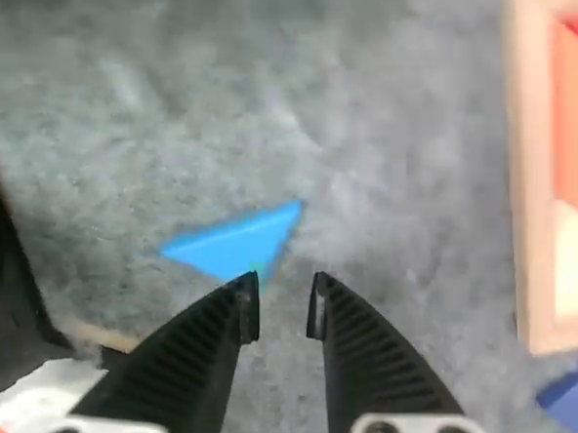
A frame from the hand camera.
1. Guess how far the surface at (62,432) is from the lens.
about 0.072 m
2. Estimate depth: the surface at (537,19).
about 0.125 m
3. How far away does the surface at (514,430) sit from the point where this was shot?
about 0.196 m
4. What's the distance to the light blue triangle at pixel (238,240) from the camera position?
about 0.146 m
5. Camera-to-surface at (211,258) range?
about 0.148 m
